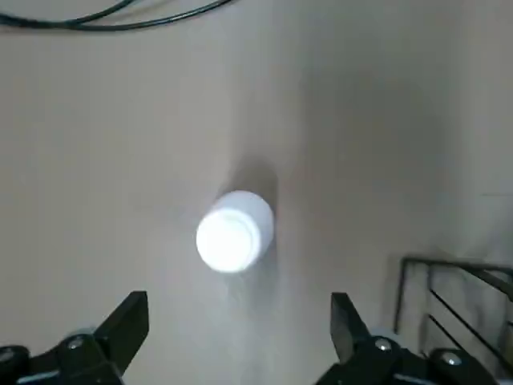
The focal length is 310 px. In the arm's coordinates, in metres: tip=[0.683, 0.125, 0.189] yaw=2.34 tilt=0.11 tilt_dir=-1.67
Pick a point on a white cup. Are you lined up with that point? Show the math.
White cup: at (234, 229)
Spot straight below the gripper: (259, 252)
Gap right in the image: about -0.020 m
Gap up in the image: about 0.019 m
Image right, in the arm's axes = (cos(yaw), sin(yaw)) = (cos(2.34), sin(2.34)) = (-0.696, 0.718)
Image up, in the arm's axes = (-sin(yaw), cos(yaw)) = (-0.718, -0.696)
Move = gap right * image right + gap up * image up = -0.020 * (-0.696, 0.718) + 0.019 * (-0.718, -0.696) = (0.000, -0.028) m
New position = tip + move = (0.683, 0.125) + (0.000, -0.028) = (0.683, 0.097) m
Distance to move = sqrt(0.000^2 + (-0.028)^2) = 0.028 m
Lined up (within 0.02 m)? 0.028 >= 0.02, so no
